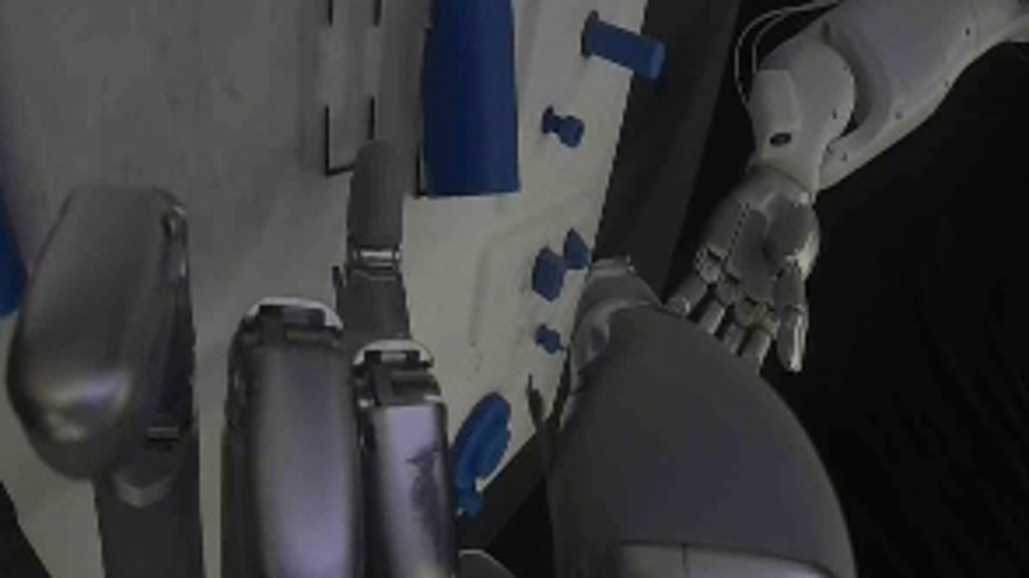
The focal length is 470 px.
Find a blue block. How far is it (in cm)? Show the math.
Position in the image: (467, 75)
Endpoints: (421, 78), (512, 78)
Span in pixels = 512 − 421 = 91 px
Actual span ≈ 3.0 cm
Depth = focal length × actual span / span in pixels = 470 × 3.0 / 91 = 15.5 cm
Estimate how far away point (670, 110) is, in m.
0.435
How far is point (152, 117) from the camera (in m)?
0.102
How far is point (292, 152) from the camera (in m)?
0.139
